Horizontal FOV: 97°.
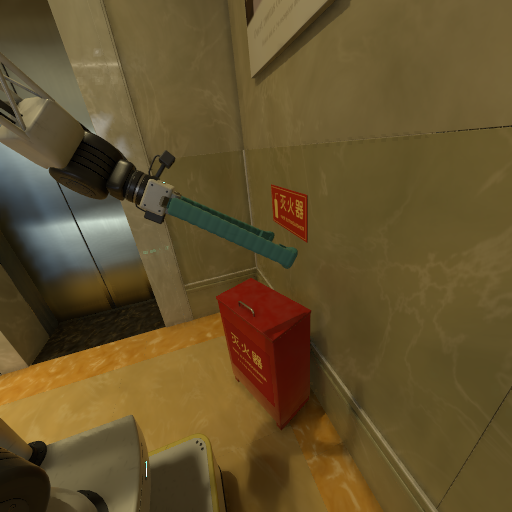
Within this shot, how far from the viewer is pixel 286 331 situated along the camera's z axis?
0.761 metres

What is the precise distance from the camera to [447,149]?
1.128ft

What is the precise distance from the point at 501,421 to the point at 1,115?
0.836 m

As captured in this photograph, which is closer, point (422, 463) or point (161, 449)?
point (422, 463)

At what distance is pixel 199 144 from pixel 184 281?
0.867 m

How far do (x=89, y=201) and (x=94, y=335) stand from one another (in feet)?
3.138

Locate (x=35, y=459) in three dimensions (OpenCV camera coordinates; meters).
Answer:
(-0.501, 0.463, 0.511)

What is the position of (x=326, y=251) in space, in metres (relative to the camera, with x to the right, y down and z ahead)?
(0.229, -0.015, 0.731)

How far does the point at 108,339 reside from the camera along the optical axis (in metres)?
1.579

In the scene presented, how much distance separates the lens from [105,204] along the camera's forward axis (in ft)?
5.194

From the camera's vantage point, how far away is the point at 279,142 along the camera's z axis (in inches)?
34.47

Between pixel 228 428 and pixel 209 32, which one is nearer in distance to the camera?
pixel 228 428

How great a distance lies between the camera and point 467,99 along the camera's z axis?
0.308 metres

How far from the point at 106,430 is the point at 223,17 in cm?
167.4

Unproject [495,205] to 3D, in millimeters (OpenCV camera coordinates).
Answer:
(325, -69, 305)

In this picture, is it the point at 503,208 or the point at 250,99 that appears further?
the point at 250,99

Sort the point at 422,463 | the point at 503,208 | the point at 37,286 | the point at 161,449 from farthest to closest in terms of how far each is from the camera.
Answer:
the point at 37,286 → the point at 161,449 → the point at 422,463 → the point at 503,208

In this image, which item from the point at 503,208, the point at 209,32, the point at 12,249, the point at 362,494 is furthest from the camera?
the point at 12,249

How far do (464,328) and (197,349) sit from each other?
1349 mm

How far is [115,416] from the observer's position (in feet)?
3.594

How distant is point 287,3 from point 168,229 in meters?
1.118

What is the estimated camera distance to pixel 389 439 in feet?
2.093

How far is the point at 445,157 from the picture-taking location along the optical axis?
34.9cm
